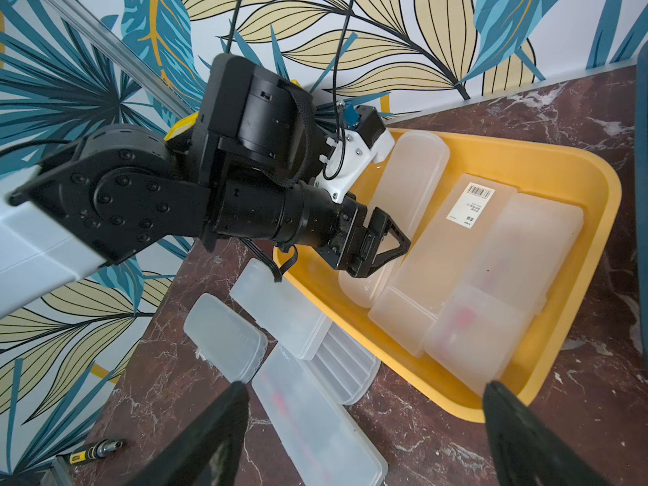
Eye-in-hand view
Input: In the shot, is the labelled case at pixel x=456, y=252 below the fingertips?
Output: no
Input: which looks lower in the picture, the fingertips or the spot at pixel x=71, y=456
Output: the spot at pixel x=71, y=456
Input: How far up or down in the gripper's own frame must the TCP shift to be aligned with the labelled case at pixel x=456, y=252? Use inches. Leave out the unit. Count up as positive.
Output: -2.4
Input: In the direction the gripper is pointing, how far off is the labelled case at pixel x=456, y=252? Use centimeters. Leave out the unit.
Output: 20.9
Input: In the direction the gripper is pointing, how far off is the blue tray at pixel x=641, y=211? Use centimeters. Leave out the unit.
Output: 13.2
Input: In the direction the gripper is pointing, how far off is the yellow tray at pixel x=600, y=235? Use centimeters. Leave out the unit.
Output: 12.9
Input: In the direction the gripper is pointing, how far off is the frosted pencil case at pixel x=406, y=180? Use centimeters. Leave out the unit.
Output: 27.0
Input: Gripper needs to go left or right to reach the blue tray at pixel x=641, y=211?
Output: right
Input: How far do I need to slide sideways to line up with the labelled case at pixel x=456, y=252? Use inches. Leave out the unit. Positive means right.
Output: 4.1
